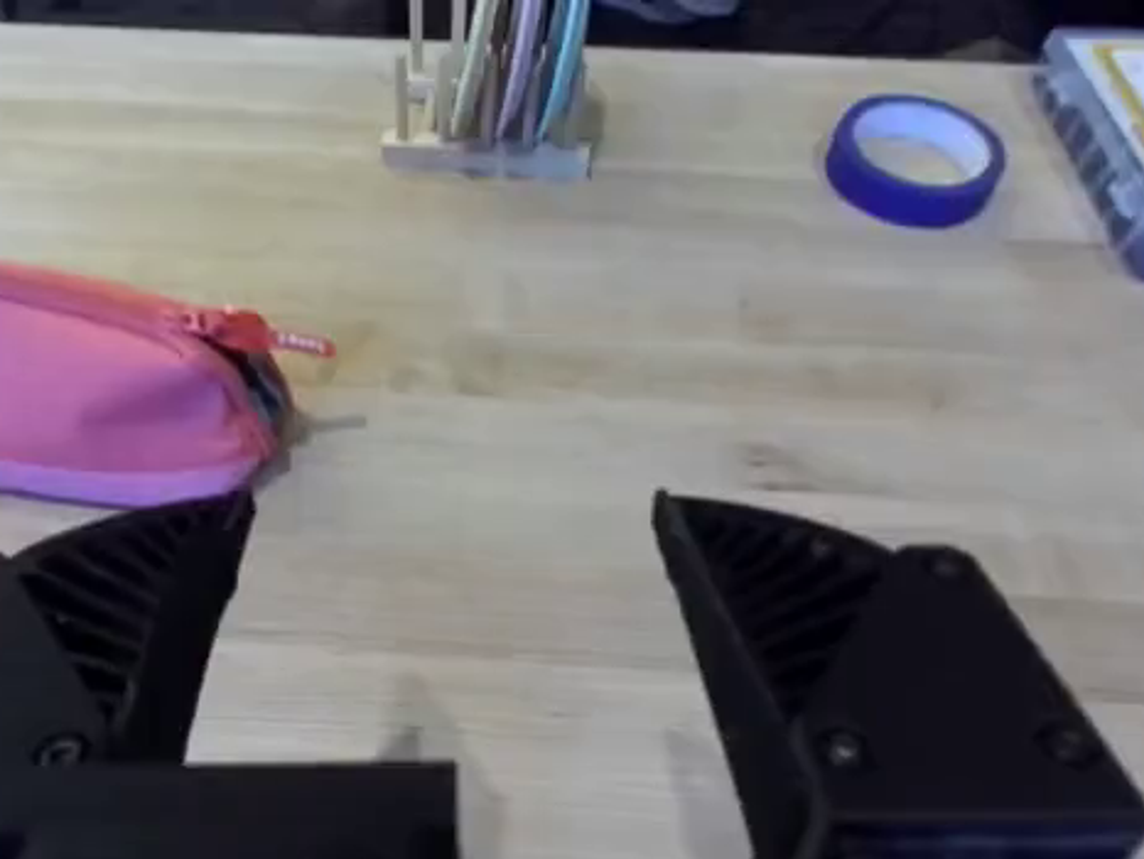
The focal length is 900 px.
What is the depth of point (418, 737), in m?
0.36
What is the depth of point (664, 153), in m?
0.56
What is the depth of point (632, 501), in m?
0.42
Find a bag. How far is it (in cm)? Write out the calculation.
Location: (18, 381)
Endpoints: (19, 492), (55, 272)
Apparent span = √((55 − 19)² + (492 − 272)²) = 223 px
Physical span ≈ 10.3 cm
Depth = focal length × physical span / apparent span = 900 × 10.3 / 223 = 41.6 cm
